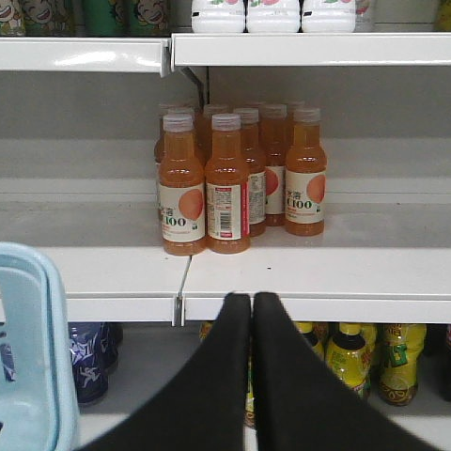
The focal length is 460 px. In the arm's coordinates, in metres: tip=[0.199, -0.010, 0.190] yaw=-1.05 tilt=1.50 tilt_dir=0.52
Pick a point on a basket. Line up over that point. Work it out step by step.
Basket: at (11, 382)
Going straight down, the gripper lands: below the image
Offset right in the image ≈ -0.179 m
Offset up in the image ≈ 0.191 m
Image right, in the arm's axes = (cos(yaw), sin(yaw)) = (cos(-1.05), sin(-1.05)) = (0.498, -0.867)
Image up, in the arm's axes = (-sin(yaw), cos(yaw)) = (0.867, 0.498)
Move = offset right × image right + offset up × image up = -0.179 × (0.498, -0.867) + 0.191 × (0.867, 0.498) = (0.076, 0.250) m
New position = tip + move = (0.199, -0.010) + (0.076, 0.250) = (0.275, 0.240) m
Length of the move = √(0.076² + 0.250²) = 0.261 m
Lined up before the move (within 0.02 m)? 0.261 ≥ 0.02, so no
